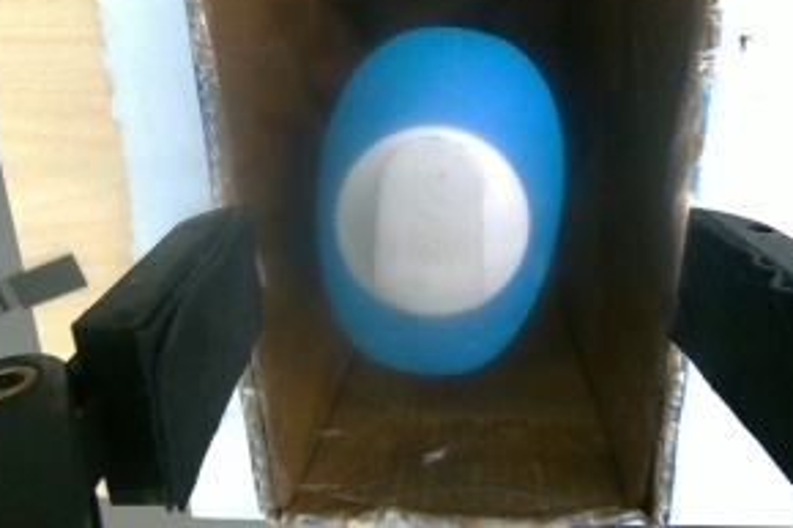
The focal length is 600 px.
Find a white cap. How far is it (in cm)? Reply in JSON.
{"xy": [444, 242], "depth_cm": 9.5}
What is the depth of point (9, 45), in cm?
31.6
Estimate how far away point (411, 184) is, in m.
0.09
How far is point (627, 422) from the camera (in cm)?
15.2
